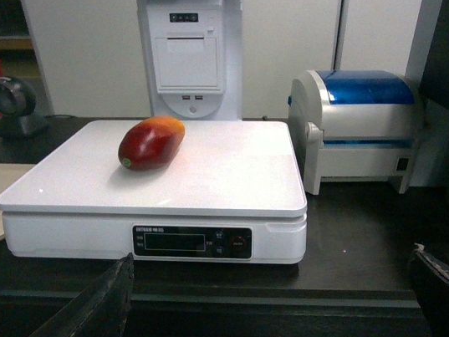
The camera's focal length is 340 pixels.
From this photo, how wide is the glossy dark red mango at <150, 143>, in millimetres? 77 millimetres.
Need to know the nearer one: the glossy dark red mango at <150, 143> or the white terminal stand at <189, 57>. The glossy dark red mango.
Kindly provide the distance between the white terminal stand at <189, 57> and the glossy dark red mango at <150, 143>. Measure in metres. 0.252 metres.
